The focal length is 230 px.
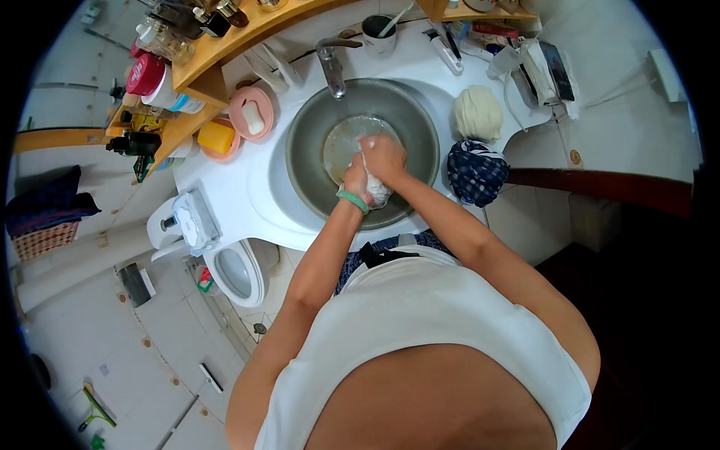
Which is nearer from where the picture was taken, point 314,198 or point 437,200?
point 437,200

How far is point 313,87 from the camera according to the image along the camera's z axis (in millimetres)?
486

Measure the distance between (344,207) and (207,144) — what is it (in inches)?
17.09

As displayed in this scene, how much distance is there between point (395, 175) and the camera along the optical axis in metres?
0.432

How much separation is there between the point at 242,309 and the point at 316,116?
1.762 meters

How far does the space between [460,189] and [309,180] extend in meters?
0.374

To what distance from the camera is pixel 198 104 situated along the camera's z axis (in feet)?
1.072

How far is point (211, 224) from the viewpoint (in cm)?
57.6

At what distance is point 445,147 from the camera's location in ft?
1.864

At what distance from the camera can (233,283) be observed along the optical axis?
123.1 centimetres

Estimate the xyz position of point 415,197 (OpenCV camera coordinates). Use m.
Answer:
(0.108, -0.044, 0.410)

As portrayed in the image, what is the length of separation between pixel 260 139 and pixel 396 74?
1.248 feet

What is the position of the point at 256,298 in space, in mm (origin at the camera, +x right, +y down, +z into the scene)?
(-570, 435, 1181)

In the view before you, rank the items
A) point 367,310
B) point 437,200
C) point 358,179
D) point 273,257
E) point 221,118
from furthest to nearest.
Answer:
point 273,257
point 221,118
point 358,179
point 437,200
point 367,310

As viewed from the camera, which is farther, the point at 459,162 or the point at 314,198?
the point at 314,198

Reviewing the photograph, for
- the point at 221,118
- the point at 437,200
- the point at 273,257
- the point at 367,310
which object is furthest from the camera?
the point at 273,257

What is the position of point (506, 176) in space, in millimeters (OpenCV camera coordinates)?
(347, -106, 447)

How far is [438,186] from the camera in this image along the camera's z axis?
0.577 m

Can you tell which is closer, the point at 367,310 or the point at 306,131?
the point at 367,310

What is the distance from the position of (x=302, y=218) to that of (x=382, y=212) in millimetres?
204

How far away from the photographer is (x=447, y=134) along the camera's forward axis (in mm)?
569

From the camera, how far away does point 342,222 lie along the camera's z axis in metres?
0.420

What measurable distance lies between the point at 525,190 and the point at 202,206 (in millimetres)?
1797
